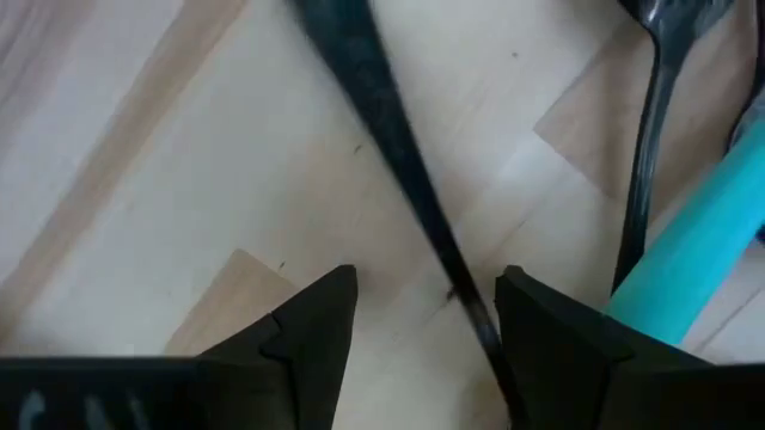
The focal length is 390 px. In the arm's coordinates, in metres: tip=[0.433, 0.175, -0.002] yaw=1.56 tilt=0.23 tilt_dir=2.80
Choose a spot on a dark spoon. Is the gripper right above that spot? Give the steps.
Dark spoon: at (675, 19)
Spot straight below the gripper: (424, 283)
Error right in the image ≈ 0.049 m
Error up in the image ≈ 0.065 m
Image right, in the arm's axes = (cos(yaw), sin(yaw)) = (cos(1.56), sin(1.56)) = (0.011, 1.000)
Image up, in the arm's axes = (-sin(yaw), cos(yaw)) = (-1.000, 0.011)
Move = error right · image right + error up · image up = 0.049 · (0.011, 1.000) + 0.065 · (-1.000, 0.011) = (-0.064, 0.050) m
New position = tip + move = (0.433, 0.175) + (-0.064, 0.050) = (0.369, 0.225) m
Distance to move = √((-0.064)² + 0.050²) = 0.081 m
Lined up (within 0.02 m)? 0.081 ≥ 0.02, so no
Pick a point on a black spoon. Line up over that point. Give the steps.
Black spoon: at (336, 19)
Spot straight below the gripper: (424, 283)
Error right in the image ≈ -0.024 m
Error up in the image ≈ 0.067 m
Image right, in the arm's axes = (cos(yaw), sin(yaw)) = (cos(1.56), sin(1.56)) = (0.011, 1.000)
Image up, in the arm's axes = (-sin(yaw), cos(yaw)) = (-1.000, 0.011)
Move = error right · image right + error up · image up = -0.024 · (0.011, 1.000) + 0.067 · (-1.000, 0.011) = (-0.067, -0.023) m
New position = tip + move = (0.433, 0.175) + (-0.067, -0.023) = (0.366, 0.152) m
Distance to move = √((-0.067)² + (-0.023)²) = 0.071 m
Lined up to begin with (within 0.02 m)? 0.071 ≥ 0.02, so no
